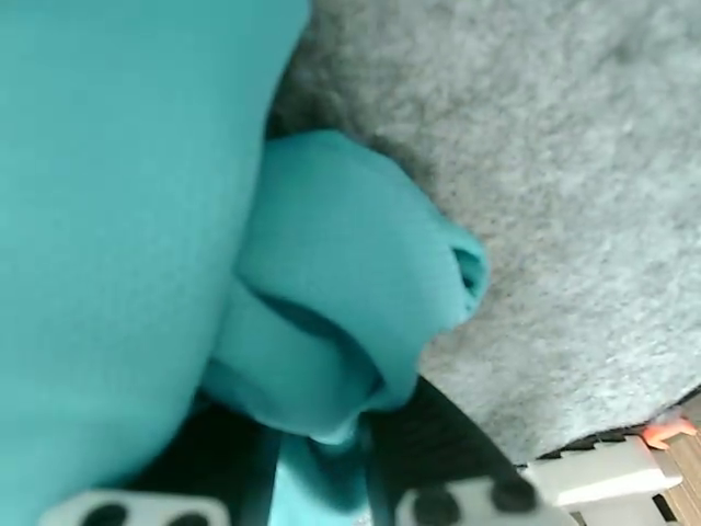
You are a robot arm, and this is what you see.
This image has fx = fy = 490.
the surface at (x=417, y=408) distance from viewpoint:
10.5 cm
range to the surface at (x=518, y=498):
7.6 cm
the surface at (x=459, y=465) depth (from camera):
8.7 cm
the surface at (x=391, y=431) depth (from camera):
9.8 cm
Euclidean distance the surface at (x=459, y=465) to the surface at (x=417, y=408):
1.9 cm
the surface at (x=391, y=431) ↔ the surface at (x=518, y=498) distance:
2.8 cm
